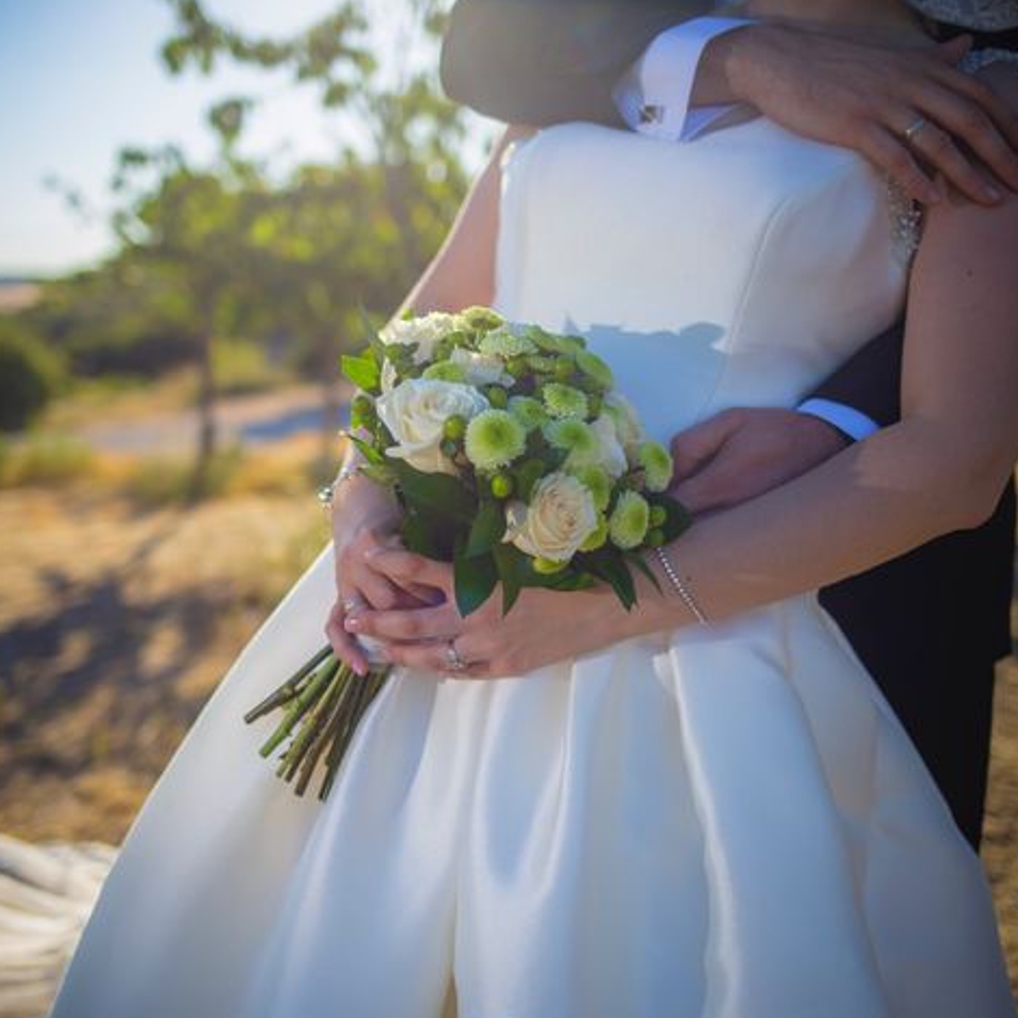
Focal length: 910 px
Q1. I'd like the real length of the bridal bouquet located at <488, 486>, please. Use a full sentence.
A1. The overall length of the bridal bouquet located at <488, 486> works out to 30.2 cm.

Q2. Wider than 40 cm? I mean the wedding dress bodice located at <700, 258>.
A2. No

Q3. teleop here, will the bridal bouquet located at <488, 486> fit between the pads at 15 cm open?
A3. No

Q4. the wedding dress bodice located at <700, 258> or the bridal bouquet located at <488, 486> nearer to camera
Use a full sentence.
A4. In the depth comparison of the wedding dress bodice located at <700, 258> and the bridal bouquet located at <488, 486>, the closer one is the bridal bouquet.

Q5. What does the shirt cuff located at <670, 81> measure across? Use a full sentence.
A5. The breadth of the shirt cuff located at <670, 81> is about 7.1 cm.

